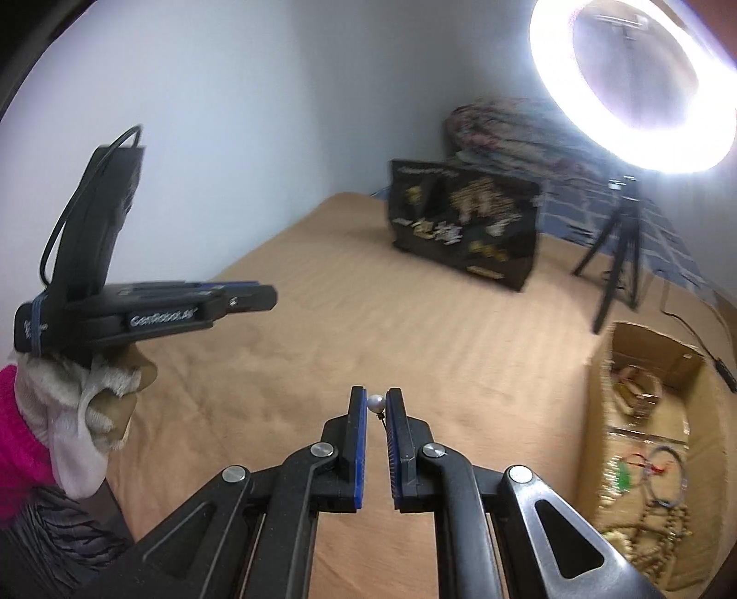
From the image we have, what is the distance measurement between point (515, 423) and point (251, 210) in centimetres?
55.7

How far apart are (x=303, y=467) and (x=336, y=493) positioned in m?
0.01

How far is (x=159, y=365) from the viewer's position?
0.32 m

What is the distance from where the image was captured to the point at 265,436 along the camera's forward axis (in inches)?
9.38

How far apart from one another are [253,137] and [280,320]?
1.234 feet

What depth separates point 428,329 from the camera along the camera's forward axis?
12.41 inches

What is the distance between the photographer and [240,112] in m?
0.38

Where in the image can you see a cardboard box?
[653, 346]

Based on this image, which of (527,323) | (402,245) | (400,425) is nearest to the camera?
(400,425)

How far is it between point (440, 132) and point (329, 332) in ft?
3.39

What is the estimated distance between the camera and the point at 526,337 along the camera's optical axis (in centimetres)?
28.5

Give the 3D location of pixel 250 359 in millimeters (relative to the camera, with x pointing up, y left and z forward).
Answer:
(-47, 142, 311)

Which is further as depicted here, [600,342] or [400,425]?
[600,342]

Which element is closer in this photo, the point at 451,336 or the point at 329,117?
the point at 451,336

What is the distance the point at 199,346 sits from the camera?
1.108ft

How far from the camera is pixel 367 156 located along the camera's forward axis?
69.5cm

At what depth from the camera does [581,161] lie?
0.69 meters

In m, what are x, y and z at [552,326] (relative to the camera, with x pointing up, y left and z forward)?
(-0.008, -0.219, 0.292)
